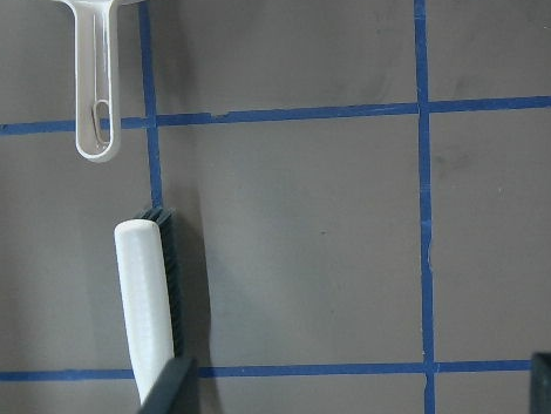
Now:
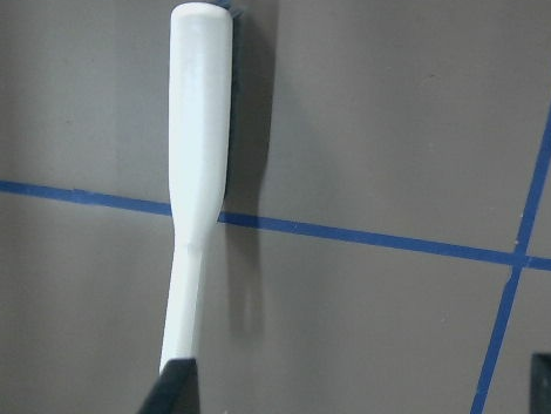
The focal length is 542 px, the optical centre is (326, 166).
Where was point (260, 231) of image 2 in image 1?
[216, 379]
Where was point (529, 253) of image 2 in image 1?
[436, 360]
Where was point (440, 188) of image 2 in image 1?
[352, 318]
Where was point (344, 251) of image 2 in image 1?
[287, 384]
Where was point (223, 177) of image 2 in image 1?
[173, 344]
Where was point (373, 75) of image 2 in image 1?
[279, 240]
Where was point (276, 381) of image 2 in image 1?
out of view
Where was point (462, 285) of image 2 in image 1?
[390, 397]
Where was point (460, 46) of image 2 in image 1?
[340, 207]
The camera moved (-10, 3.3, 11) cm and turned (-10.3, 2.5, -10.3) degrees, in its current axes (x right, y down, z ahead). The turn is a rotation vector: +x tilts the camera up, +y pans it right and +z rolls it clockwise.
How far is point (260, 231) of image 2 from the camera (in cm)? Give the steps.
Same point in image 1: (216, 379)
Lens distortion: small
With the camera's turn undone = (216, 379) rotated by (10.3, -2.5, 10.3) degrees = (171, 251)
Shift in x = 171 − 260 = -89 px
Pixels from centre = 171 − 326 = -155 px
Depth = (focal length × move right − pixels from centre × move ahead) / shift = (542 × (-10) − (-155) × 11) / (-89) = (-5420 − (-1705)) / (-89) = -3715 / (-89) = 41.7 cm
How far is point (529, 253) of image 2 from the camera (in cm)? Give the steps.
Same point in image 1: (436, 360)
Lens distortion: small
With the camera's turn undone = (436, 360) rotated by (10.3, -2.5, 10.3) degrees = (381, 269)
Shift in x = 381 − 529 = -148 px
Pixels from centre = 381 − 326 = 55 px
Depth = (focal length × move right − pixels from centre × move ahead) / shift = (542 × (-10) − 55 × 11) / (-148) = (-5420 − 605) / (-148) = -6025 / (-148) = 40.7 cm
